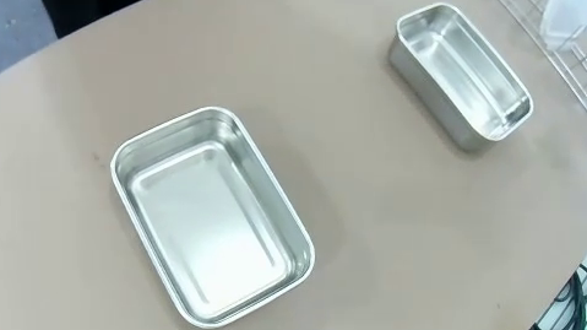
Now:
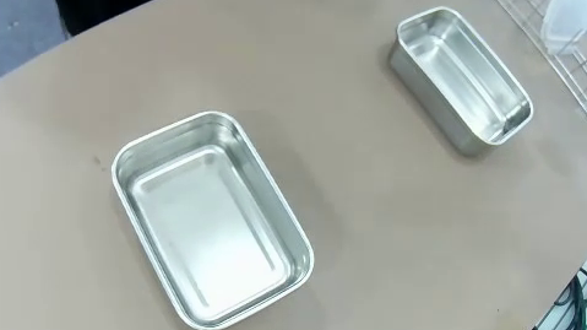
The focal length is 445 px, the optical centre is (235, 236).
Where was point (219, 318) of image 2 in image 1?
[220, 315]
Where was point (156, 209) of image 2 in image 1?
[155, 205]
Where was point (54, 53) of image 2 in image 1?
[52, 50]
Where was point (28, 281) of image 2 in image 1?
[27, 279]
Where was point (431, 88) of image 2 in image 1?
[431, 84]
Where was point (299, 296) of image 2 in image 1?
[300, 292]
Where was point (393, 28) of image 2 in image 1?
[393, 24]
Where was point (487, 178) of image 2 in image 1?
[486, 174]
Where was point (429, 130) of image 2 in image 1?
[429, 126]
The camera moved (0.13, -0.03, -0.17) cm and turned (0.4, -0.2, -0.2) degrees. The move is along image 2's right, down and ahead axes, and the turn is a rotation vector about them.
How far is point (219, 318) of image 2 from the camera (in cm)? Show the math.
In image 1: (220, 315)
Lens distortion: small
With the camera's turn undone = (220, 315) rotated by (-0.4, 0.2, 0.2) degrees = (221, 318)
Parallax in x = 221 - 219 = 2 px, too small to triangulate
Depth ≈ 40.4 cm
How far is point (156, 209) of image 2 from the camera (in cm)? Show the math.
In image 1: (155, 205)
Lens distortion: small
With the camera's turn undone = (155, 205) rotated by (-0.4, 0.2, 0.2) degrees = (157, 208)
Parallax in x = 157 - 156 = 1 px, too small to triangulate
Depth ≈ 42.8 cm
